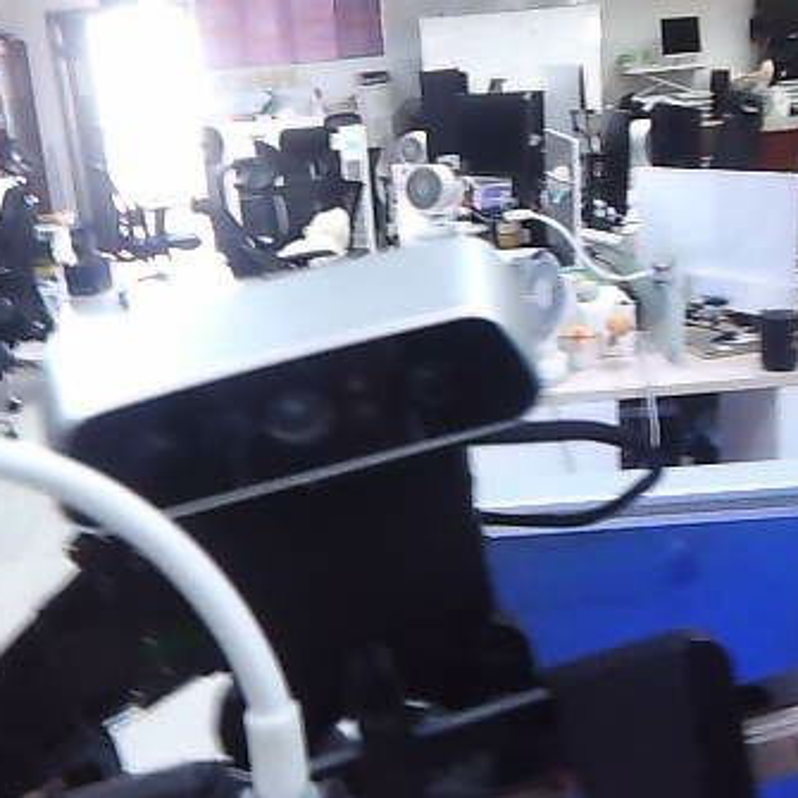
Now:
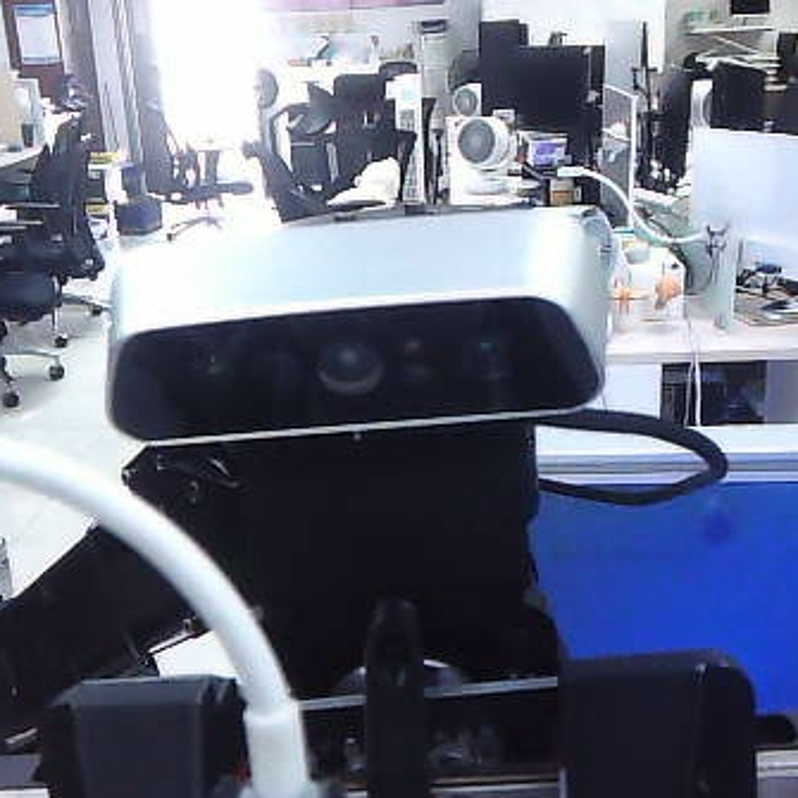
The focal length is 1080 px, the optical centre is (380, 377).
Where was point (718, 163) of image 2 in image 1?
[660, 200]
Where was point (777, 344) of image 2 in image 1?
[728, 375]
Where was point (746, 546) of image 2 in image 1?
[707, 585]
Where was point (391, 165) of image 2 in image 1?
[340, 215]
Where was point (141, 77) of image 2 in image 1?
[86, 138]
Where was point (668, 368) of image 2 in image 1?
[624, 403]
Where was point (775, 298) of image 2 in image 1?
[724, 330]
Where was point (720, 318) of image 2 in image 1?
[672, 352]
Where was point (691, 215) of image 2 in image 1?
[638, 252]
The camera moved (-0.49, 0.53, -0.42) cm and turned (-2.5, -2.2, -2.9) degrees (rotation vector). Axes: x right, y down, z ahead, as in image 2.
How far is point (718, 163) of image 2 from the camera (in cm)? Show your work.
Same point in image 1: (660, 200)
Lens distortion: small
Without the rotation = (660, 200) rotated by (2.5, 2.2, 2.9) degrees = (717, 165)
Parallax in y = 165 - 163 = 2 px, too small to triangulate
Depth: about 256.0 cm
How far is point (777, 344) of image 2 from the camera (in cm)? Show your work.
Same point in image 1: (728, 375)
Lens distortion: small
Without the rotation = (728, 375) rotated by (2.5, 2.2, 2.9) degrees = (775, 346)
Parallax in x = 775 - 777 = -2 px, too small to triangulate
Depth: about 224.5 cm
